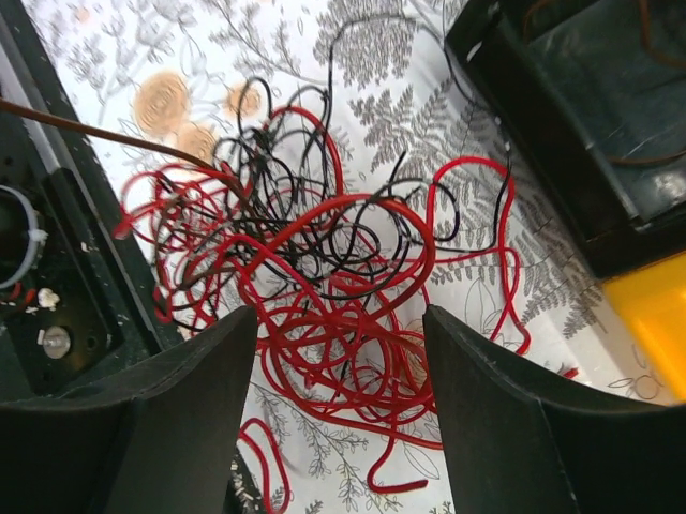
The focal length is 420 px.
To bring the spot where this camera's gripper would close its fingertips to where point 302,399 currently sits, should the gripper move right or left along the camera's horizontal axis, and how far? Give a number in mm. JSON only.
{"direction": "left", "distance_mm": 19}

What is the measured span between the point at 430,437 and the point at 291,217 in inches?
5.13

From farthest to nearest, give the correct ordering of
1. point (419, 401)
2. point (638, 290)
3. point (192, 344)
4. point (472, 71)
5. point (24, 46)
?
1. point (24, 46)
2. point (419, 401)
3. point (472, 71)
4. point (638, 290)
5. point (192, 344)

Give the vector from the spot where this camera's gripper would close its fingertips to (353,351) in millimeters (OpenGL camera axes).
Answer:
(6, -25, -58)

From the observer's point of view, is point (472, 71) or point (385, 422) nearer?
point (472, 71)

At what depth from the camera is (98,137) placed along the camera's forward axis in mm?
265

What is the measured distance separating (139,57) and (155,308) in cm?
15.8

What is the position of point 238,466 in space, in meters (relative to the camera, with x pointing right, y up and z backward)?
(-0.056, -0.110, -0.224)

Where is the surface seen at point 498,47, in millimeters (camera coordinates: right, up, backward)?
(60, 83, -162)

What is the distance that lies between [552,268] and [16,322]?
0.319m

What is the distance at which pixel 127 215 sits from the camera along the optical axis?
0.255 m

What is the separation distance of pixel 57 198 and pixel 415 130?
0.230m

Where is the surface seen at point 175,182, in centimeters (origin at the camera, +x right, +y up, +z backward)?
(-9.9, 4.7, -24.7)

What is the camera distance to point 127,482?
62 millimetres

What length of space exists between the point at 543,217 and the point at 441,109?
7.2 centimetres

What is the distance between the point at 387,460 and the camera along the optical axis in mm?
203

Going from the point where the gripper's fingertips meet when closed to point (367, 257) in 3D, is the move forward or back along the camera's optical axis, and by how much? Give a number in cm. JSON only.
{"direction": "forward", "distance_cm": 6.1}

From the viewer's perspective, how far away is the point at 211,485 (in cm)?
9.7

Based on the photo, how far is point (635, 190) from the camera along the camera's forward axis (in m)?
0.180

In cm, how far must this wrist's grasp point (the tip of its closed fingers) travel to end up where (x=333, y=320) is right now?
5.2

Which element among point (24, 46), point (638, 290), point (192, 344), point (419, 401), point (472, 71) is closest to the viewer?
point (192, 344)

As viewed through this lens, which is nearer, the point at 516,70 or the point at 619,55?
the point at 516,70

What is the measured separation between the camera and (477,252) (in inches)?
7.85

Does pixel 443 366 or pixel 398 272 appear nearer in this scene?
pixel 443 366

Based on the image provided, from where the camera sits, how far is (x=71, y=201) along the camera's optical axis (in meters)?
0.268

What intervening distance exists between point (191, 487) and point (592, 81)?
218 mm

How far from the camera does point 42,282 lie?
26.5cm
